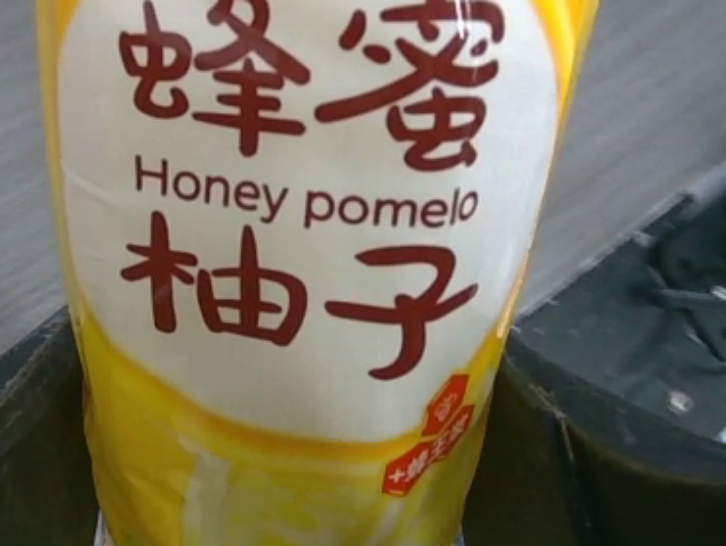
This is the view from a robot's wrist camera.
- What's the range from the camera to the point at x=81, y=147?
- 7.6 cm
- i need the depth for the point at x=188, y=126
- 7.2 cm
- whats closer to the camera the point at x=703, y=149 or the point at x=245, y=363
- the point at x=245, y=363
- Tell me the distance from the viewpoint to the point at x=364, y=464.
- 9.0 cm
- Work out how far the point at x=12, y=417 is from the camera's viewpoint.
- 8.9 cm
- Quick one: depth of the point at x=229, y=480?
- 9.2 cm
